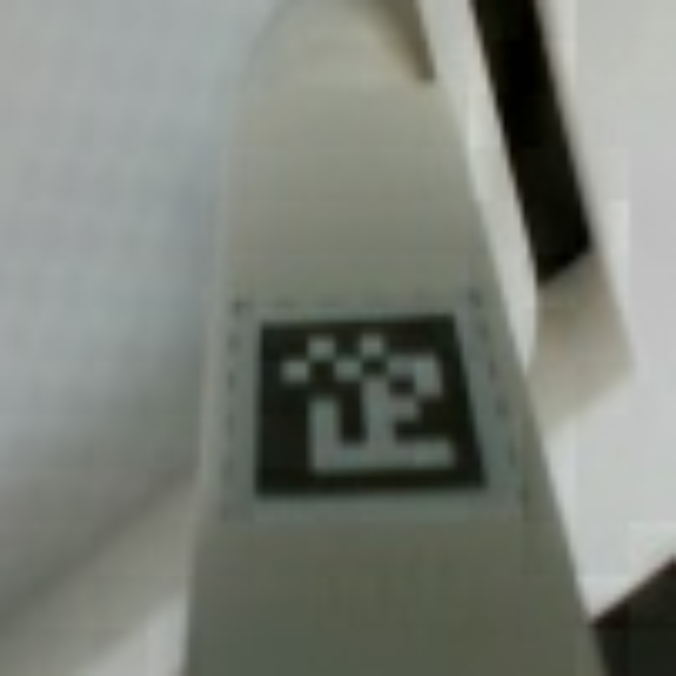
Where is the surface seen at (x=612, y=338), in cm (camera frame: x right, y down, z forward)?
(4.0, 0.0, 15.7)

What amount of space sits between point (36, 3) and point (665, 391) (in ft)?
0.341

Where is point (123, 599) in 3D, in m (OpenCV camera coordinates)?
(-0.036, 0.025, 0.179)

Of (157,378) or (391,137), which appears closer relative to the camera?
(391,137)

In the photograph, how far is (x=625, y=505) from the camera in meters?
0.161

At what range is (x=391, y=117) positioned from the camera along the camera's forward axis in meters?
0.128

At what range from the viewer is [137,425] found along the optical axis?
186 mm

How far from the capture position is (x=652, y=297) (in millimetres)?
154

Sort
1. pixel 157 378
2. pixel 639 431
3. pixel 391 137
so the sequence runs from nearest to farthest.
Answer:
1. pixel 391 137
2. pixel 639 431
3. pixel 157 378

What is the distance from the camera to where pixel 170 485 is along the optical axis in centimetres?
18.8

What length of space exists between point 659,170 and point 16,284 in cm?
10.5

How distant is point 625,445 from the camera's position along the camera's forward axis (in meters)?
0.159

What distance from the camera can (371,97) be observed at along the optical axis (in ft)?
0.430

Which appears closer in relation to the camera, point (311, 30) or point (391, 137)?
point (391, 137)

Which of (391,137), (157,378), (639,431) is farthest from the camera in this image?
(157,378)

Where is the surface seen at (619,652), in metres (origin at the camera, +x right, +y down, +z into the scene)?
(0.053, 0.033, 0.201)

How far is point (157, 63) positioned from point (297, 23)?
0.081 feet

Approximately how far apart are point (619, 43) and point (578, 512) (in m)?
0.041

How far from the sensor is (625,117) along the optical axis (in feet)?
0.486

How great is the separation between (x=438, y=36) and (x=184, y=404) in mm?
66

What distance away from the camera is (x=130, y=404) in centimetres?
18.5

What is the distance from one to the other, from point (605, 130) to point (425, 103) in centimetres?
3.3
